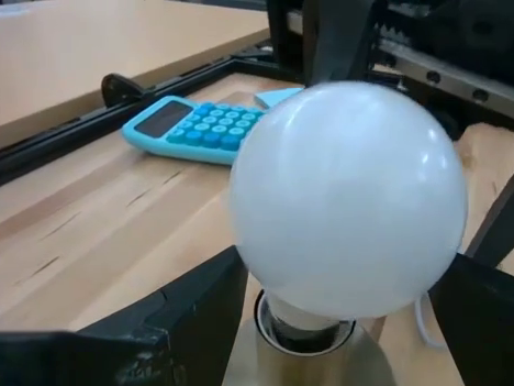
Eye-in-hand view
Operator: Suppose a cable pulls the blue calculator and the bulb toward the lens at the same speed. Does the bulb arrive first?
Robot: Yes
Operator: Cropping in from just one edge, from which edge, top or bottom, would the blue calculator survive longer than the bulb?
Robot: Bottom
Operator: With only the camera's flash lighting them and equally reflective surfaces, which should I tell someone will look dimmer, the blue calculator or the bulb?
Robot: The blue calculator
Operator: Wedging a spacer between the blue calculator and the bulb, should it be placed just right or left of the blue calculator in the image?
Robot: Right
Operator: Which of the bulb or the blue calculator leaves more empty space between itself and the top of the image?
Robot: The bulb
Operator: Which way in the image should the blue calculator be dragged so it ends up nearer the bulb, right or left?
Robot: Right
